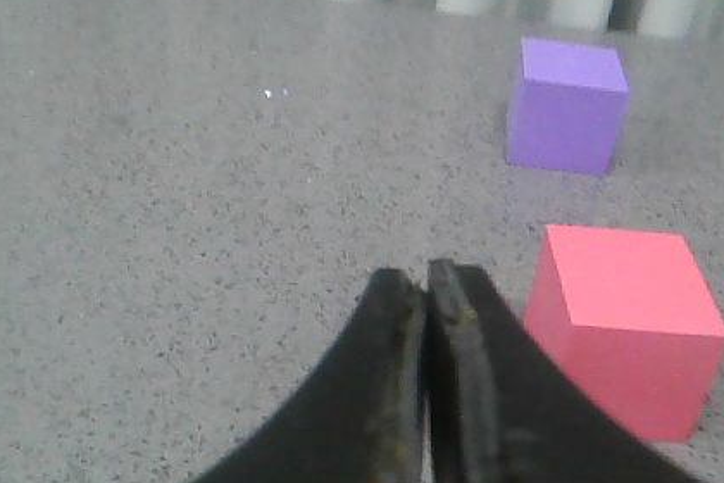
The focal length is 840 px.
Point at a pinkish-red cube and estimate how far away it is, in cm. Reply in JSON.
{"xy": [623, 311], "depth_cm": 31.7}
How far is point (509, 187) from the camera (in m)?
0.491
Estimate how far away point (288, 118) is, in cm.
52.9
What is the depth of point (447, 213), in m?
0.461
